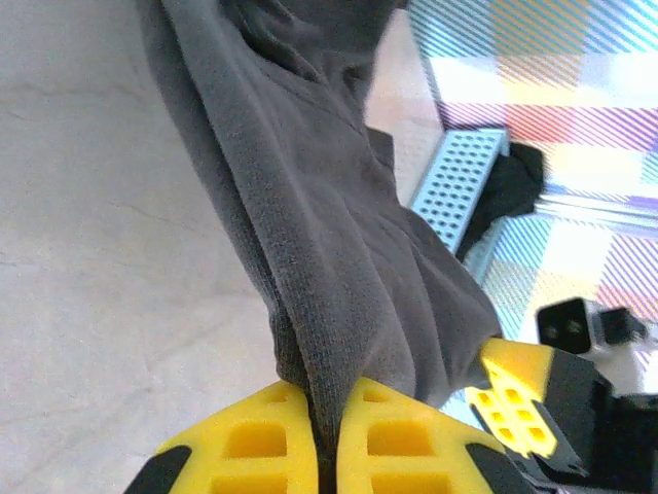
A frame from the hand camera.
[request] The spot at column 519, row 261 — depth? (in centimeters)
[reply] 71.7 cm
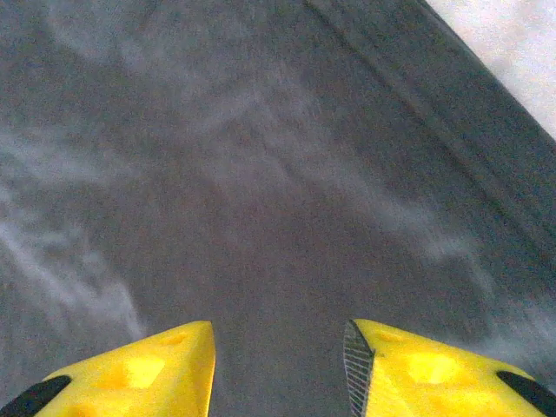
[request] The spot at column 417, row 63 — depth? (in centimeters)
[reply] 10.9 cm
